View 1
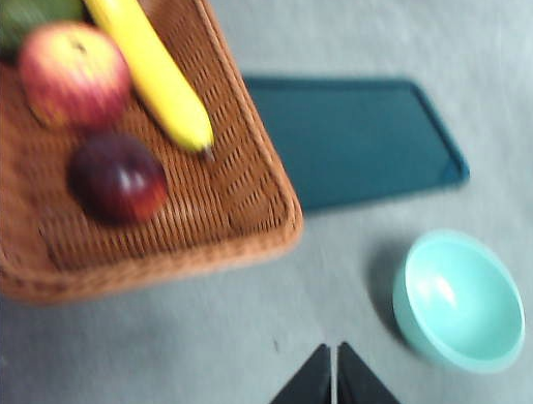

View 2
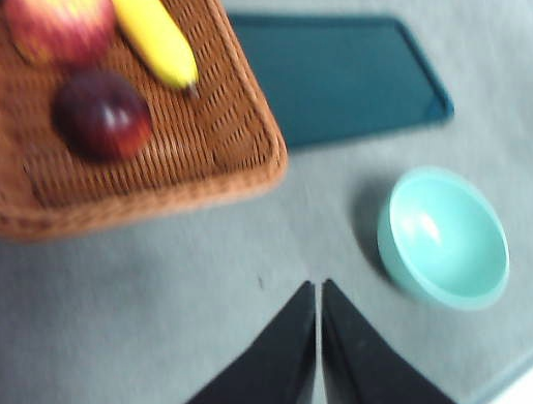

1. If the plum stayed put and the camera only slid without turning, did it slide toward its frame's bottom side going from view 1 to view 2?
yes
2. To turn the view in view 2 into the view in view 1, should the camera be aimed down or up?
up
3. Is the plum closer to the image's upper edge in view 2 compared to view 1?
yes
